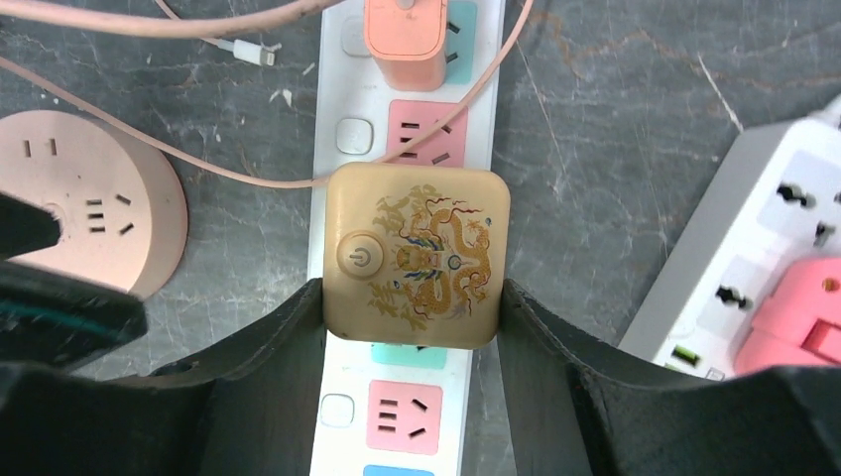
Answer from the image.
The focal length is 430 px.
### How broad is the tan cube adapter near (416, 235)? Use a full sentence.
Measured across, the tan cube adapter near (416, 235) comes to 2.1 inches.

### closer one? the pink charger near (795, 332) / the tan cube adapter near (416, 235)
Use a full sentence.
In the depth comparison of the pink charger near (795, 332) and the tan cube adapter near (416, 235), the closer one is the tan cube adapter.

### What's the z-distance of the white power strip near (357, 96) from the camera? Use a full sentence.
In this image, the depth of the white power strip near (357, 96) is roughly 7.3 inches.

